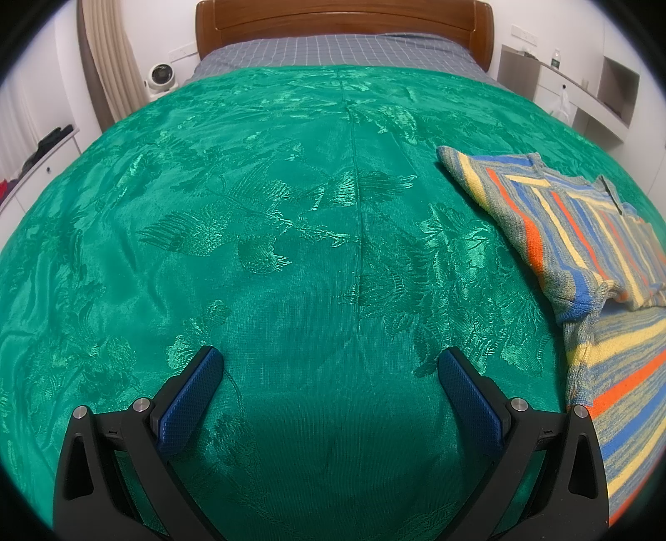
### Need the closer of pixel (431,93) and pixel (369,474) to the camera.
pixel (369,474)

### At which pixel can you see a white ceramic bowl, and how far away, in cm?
not found

